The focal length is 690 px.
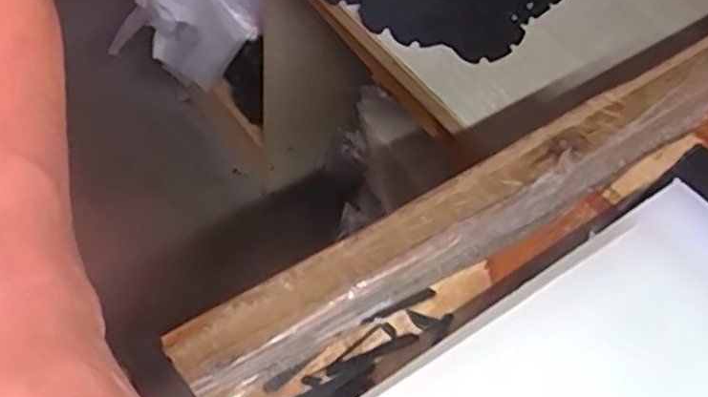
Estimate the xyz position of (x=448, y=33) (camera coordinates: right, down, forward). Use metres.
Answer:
(0.101, -0.176, 0.740)

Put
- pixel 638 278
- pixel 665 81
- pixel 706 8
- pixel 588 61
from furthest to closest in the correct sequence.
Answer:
pixel 706 8, pixel 588 61, pixel 665 81, pixel 638 278

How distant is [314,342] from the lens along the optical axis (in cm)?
34.1

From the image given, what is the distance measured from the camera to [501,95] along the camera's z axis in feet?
2.337

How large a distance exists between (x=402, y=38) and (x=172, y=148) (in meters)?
0.961

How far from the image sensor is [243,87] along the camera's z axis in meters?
1.356

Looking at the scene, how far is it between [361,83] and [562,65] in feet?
2.032

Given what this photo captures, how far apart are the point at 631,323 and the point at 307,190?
1.127 meters

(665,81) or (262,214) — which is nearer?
(665,81)

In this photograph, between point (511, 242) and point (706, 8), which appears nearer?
point (511, 242)

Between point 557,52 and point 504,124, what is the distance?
148mm

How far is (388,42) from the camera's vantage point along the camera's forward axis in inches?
28.84

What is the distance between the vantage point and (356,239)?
359 mm

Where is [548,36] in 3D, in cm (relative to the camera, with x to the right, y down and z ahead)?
(21.6, -18.0, 77.6)

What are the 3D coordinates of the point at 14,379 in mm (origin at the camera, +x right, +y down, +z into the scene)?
(-90, 48, 182)

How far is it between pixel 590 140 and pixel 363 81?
95.1 centimetres

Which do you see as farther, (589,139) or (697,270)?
(589,139)

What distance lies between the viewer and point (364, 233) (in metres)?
0.361

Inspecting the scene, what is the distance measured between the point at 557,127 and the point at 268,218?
1.105 metres

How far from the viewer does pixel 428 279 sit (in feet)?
1.198

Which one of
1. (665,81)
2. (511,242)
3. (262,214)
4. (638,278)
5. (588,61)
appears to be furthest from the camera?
(262,214)

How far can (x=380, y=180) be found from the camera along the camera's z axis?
129.3cm

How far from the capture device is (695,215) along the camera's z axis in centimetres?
37.2
